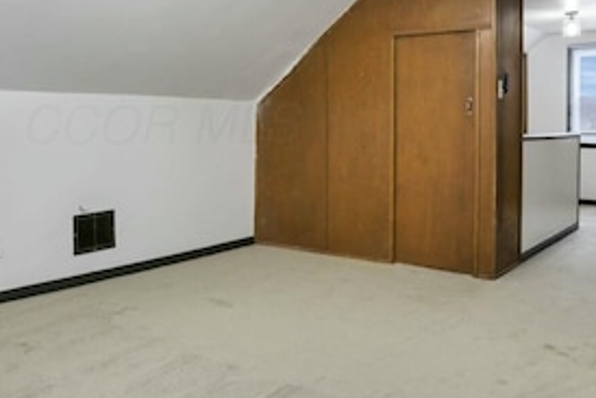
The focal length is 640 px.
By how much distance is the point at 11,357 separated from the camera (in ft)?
9.25

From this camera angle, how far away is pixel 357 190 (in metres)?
5.24

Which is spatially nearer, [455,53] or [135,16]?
[135,16]

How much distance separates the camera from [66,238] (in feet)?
13.3

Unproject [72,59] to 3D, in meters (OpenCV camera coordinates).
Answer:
(-1.39, -0.86, 3.68)

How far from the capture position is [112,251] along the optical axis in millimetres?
4403

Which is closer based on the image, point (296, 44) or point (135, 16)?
point (135, 16)

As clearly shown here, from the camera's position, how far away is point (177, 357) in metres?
3.00

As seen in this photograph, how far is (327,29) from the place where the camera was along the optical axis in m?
5.19

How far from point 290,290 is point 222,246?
1283 millimetres

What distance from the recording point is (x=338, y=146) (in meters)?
5.28

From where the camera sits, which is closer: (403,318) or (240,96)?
(403,318)

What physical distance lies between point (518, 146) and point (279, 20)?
6.63 ft

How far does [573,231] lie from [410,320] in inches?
143

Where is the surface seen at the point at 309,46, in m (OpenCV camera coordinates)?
(0.07, -1.27, 5.31)

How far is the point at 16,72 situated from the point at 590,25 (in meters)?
6.94

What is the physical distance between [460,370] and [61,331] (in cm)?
189

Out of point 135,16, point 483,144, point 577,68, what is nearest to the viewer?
point 135,16

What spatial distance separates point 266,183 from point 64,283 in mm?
2185

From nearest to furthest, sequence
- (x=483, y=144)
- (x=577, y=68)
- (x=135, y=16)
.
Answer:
(x=135, y=16) → (x=483, y=144) → (x=577, y=68)

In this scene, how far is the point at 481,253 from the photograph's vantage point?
4815 mm

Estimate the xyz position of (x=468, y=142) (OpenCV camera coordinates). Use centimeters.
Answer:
(114, -42, 479)

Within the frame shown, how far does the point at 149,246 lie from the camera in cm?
473
